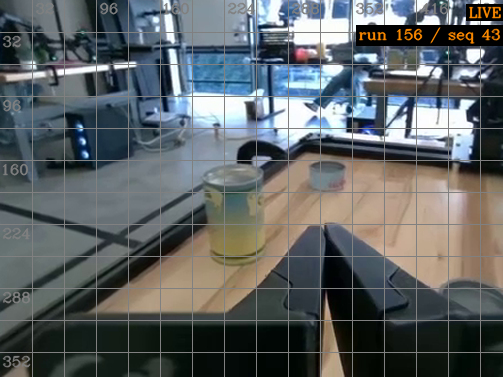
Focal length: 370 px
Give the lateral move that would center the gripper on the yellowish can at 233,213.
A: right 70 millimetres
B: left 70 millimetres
B
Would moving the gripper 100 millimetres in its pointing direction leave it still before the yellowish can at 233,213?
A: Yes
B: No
A
